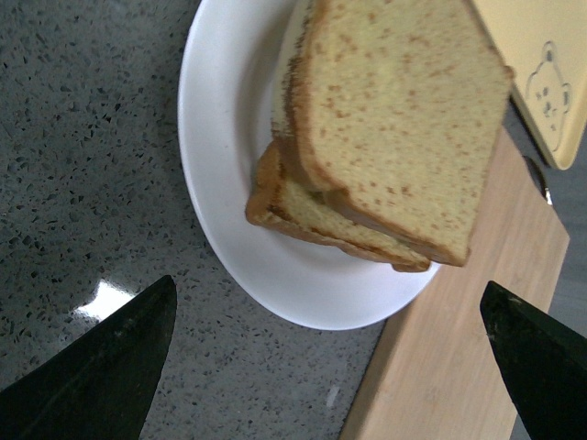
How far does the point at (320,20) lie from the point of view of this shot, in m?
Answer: roughly 0.110 m
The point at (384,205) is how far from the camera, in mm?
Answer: roughly 139 mm
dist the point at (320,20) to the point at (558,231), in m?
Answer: roughly 0.405 m
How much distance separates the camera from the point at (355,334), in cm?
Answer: roughly 23.2 cm
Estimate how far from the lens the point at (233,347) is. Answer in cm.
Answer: roughly 18.0 cm
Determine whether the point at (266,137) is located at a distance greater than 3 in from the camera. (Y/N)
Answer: Y
